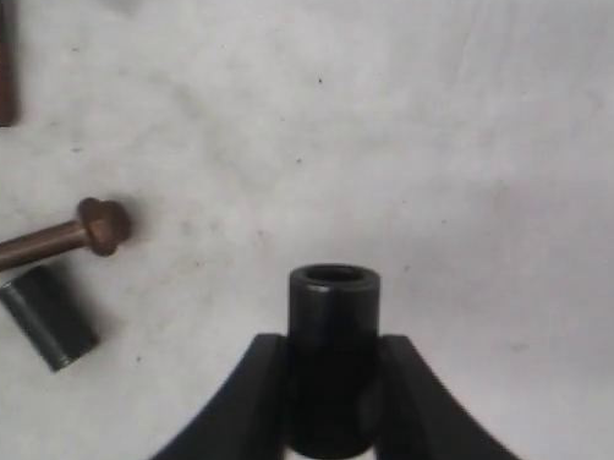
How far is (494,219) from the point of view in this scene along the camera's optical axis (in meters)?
0.205

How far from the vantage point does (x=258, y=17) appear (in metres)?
0.197

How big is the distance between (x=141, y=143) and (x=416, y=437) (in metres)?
0.158

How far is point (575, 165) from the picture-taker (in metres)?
0.199

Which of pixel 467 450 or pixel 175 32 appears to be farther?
pixel 175 32

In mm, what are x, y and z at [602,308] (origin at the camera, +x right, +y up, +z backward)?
(104, -28, -208)

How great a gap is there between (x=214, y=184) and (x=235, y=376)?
0.398ft

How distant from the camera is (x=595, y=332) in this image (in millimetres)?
210

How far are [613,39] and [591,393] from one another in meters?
0.123

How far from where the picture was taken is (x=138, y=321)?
223mm

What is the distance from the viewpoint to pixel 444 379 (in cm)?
21.7

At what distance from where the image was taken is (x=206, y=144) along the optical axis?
0.208 m

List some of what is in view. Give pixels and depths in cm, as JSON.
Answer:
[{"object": "black sleeve", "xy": [334, 301], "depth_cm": 10.4}]

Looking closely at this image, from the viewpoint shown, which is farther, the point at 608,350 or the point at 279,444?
the point at 608,350

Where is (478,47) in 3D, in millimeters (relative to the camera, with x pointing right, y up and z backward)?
(57, 60, -193)

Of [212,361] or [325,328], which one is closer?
[325,328]

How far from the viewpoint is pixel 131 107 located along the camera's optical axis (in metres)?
0.207

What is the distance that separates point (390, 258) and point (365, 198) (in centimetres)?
2.3
